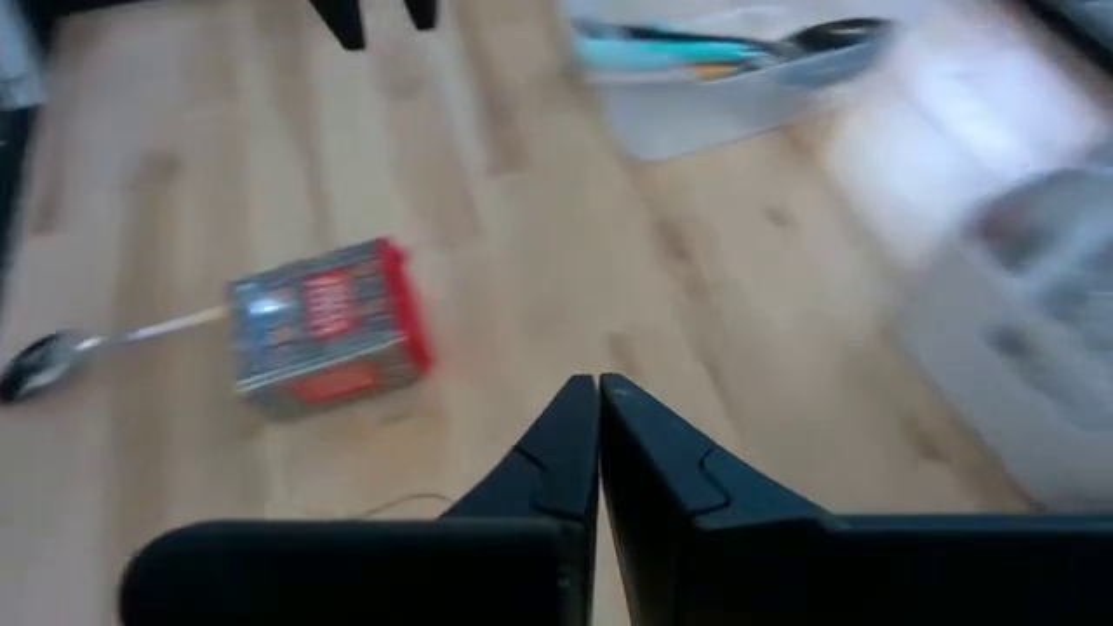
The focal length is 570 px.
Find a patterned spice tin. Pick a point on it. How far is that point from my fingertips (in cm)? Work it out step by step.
Where the fingertips would meet: pixel (607, 406), depth ~ 10.9 cm
Patterned spice tin: pixel (326, 322), depth ~ 25.9 cm
Forward = object depth - fingertip depth = 25.9 - 10.9 = 15.0 cm
Right of the fingertips ~ -11.4 cm
Down from the fingertips ~ -1.3 cm
Total distance = sqrt(forward**2 + right**2 + down**2) = sqrt(15.0**2 + (-11.4)**2 + (-1.3)**2) = 18.9 cm
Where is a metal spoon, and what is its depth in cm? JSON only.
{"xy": [47, 362], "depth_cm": 28.5}
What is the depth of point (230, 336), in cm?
30.6
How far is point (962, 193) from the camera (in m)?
0.346
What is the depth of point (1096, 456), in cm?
21.4
